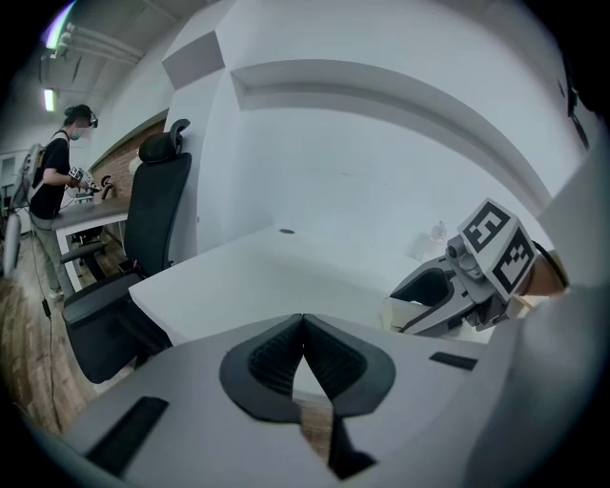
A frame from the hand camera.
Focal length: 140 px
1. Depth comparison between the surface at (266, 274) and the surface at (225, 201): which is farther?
The surface at (225, 201).
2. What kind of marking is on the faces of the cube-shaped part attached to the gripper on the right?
It has black and white square marker patterns, like fiducial tags.
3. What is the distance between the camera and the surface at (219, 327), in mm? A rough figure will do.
137 mm.
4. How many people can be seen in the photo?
One person can be seen.
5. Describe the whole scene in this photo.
A wide fisheye view looks over a gripper's dark jaws toward a white table against a white wall, with a second gripper device on the right. On the left is a black office chair, and behind it someone stands at another table in a room with a wood-look floor.
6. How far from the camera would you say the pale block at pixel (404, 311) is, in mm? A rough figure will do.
168 mm.
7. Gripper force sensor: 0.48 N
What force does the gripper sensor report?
The gripper sensor reports a force of 0.48 N.
